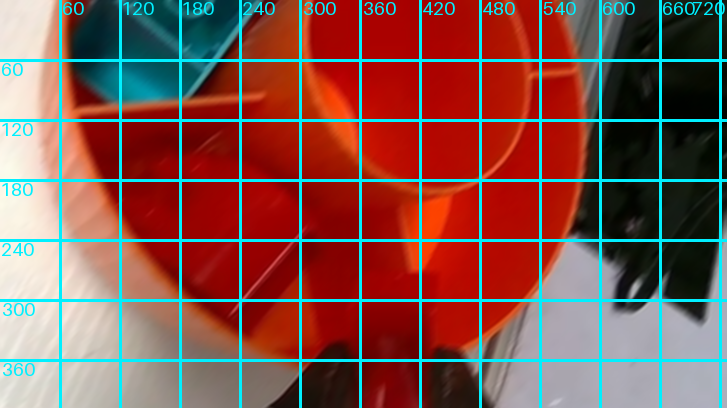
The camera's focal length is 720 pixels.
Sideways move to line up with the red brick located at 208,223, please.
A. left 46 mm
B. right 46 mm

A

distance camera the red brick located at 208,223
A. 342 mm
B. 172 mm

B

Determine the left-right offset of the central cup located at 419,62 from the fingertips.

right 4 mm

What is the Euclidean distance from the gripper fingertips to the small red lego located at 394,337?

11 mm

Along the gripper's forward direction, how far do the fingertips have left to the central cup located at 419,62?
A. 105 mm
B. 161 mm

A

